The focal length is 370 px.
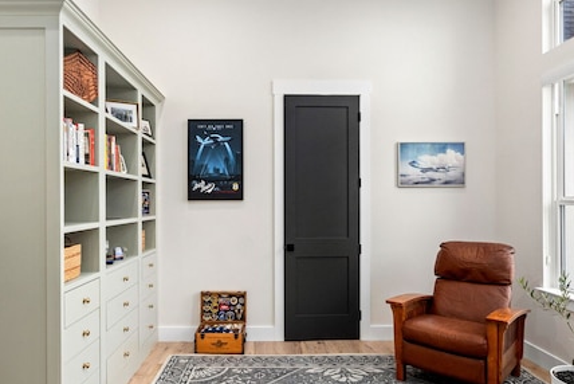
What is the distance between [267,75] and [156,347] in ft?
9.16

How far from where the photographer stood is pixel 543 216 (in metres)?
3.15

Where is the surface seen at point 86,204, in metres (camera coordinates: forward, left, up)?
(2.29, 1.26, -0.08)

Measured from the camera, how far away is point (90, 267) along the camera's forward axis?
2.32m

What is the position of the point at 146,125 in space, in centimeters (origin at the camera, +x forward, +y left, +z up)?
(334, 126, 59)

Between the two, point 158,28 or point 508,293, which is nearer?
point 508,293

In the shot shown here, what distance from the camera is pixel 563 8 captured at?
3.20 m

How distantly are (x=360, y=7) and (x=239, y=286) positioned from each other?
9.76 ft

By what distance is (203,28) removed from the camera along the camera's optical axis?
369 centimetres

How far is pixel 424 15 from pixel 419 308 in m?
2.80

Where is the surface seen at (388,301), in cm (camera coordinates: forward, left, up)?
(285, -77, -84)

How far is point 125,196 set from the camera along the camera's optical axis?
2.98m

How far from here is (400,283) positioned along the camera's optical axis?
3.70m

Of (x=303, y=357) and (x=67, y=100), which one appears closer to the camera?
(x=67, y=100)

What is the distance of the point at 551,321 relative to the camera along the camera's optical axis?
2985 mm

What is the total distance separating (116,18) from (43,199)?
8.26 feet

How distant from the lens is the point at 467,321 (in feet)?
9.12

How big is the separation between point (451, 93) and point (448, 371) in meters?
2.59

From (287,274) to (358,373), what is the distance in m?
1.10

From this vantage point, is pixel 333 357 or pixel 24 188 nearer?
pixel 24 188

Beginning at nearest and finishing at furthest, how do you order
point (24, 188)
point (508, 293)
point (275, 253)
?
point (24, 188)
point (508, 293)
point (275, 253)

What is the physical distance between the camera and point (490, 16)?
387 cm

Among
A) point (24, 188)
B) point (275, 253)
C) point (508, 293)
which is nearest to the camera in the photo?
point (24, 188)
